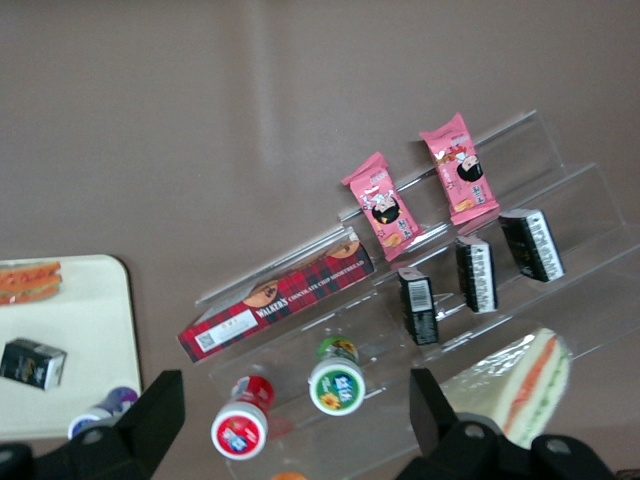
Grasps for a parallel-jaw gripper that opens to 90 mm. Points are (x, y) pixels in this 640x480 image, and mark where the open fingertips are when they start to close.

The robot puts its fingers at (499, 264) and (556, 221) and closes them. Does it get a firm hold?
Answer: Yes

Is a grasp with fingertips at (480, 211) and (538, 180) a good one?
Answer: No

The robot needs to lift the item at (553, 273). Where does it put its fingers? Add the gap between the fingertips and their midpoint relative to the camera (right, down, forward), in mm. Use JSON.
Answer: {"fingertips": [[499, 267], [556, 218]], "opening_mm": 81, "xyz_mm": [221, 3, 416]}

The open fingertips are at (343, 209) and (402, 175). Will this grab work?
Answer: Yes

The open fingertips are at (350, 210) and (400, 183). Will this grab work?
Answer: Yes

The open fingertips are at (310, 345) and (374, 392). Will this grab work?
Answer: Yes

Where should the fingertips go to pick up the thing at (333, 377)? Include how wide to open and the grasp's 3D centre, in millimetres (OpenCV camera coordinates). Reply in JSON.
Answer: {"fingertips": [[302, 376], [372, 376]], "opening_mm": 75, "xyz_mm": [14, 145, 410]}

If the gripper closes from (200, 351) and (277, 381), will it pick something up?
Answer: No

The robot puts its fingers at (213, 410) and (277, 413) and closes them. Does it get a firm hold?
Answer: Yes

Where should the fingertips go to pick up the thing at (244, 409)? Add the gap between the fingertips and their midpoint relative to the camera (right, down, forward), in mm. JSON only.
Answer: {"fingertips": [[211, 406], [277, 434]], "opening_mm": 78, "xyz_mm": [-87, 196, 417]}

